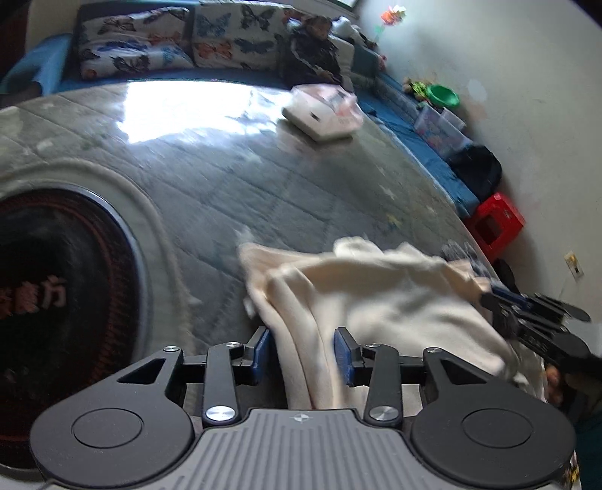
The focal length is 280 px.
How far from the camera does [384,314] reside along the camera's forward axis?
0.203 m

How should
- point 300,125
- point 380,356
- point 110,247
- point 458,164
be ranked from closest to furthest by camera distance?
point 380,356, point 110,247, point 300,125, point 458,164

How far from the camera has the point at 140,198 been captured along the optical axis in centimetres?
20.7

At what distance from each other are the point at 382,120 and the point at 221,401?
6.177ft

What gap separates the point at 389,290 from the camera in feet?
0.736

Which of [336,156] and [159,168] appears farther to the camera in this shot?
[336,156]

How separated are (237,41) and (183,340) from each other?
1719 mm

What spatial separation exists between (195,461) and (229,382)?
0.032 meters

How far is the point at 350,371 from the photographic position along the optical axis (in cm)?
10.1

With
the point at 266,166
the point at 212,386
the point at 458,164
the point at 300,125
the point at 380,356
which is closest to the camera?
the point at 212,386

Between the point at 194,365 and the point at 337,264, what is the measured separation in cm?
13.3

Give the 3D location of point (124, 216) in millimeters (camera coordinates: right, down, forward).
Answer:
(-144, -40, 191)

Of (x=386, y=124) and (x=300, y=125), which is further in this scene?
(x=386, y=124)

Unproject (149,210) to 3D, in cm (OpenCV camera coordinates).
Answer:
(-12.7, -4.5, 20.4)

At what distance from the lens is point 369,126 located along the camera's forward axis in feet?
1.691

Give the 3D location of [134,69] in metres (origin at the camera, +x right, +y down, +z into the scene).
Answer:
(-0.781, -0.903, 0.880)

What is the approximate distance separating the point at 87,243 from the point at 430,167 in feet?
5.502

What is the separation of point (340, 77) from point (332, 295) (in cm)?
191.5

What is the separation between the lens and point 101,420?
0.048m

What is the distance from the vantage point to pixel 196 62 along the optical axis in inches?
45.84

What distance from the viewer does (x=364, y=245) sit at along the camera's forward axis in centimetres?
25.0

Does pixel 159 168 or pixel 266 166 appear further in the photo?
pixel 266 166

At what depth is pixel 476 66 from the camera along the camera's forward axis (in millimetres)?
1404
